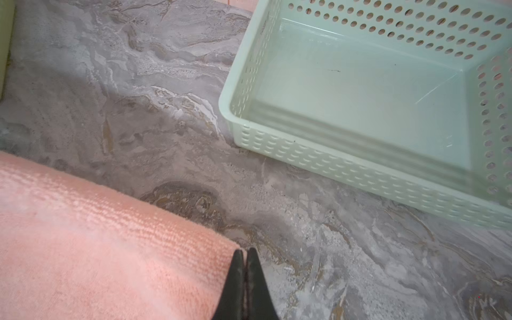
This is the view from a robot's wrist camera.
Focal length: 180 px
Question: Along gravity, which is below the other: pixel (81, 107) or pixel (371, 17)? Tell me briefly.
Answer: It's pixel (81, 107).

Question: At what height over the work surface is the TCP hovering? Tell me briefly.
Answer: I'd estimate 12.2 cm.

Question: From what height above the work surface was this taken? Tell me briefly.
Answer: The camera is at 22.7 cm.

